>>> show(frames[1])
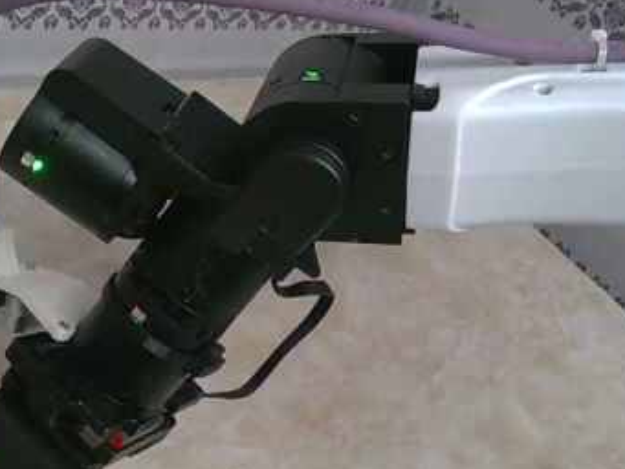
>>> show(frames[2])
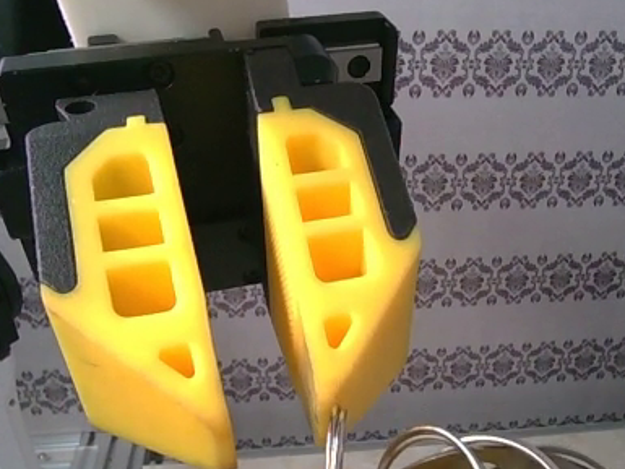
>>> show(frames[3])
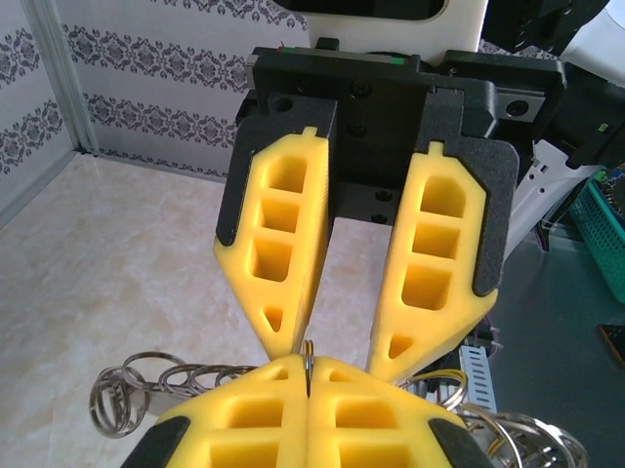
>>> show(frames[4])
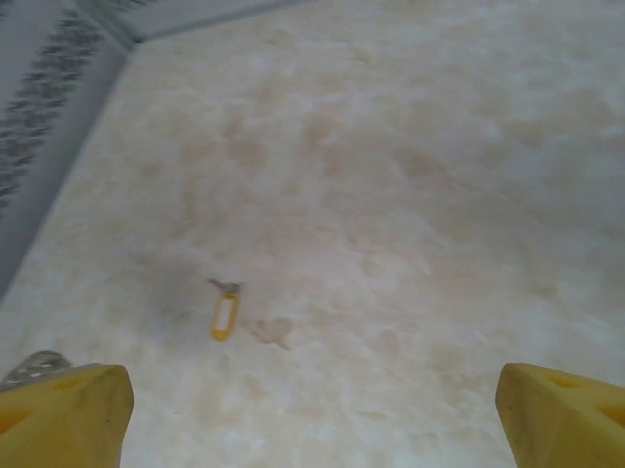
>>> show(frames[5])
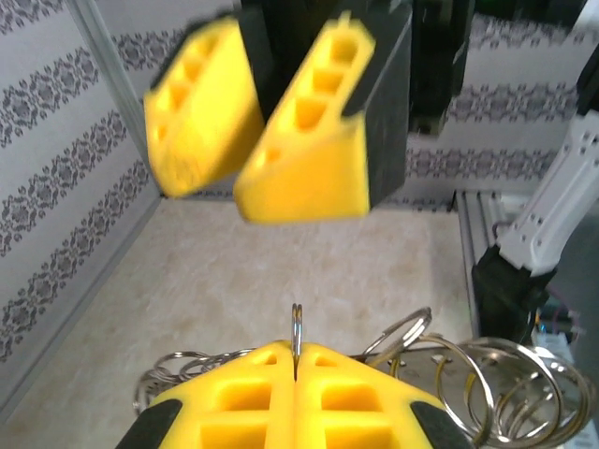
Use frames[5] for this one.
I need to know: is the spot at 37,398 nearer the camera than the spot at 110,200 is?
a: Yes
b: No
a
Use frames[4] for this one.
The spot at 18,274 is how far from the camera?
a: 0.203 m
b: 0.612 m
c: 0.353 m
b
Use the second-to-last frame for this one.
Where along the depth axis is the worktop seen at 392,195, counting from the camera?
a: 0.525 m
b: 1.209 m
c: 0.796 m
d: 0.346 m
d
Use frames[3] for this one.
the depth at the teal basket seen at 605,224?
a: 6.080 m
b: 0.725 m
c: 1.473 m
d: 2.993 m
b
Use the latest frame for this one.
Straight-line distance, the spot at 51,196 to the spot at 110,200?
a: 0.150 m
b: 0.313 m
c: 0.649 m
a
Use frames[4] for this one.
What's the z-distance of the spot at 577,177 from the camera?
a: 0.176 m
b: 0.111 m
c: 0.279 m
c
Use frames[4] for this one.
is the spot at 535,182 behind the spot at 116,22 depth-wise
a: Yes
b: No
b
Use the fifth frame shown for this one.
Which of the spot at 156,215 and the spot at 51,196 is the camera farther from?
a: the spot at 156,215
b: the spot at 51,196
a
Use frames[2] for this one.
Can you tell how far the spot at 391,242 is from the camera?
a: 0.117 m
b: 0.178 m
a
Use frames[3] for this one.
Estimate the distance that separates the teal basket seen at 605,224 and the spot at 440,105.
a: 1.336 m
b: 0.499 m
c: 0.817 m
c
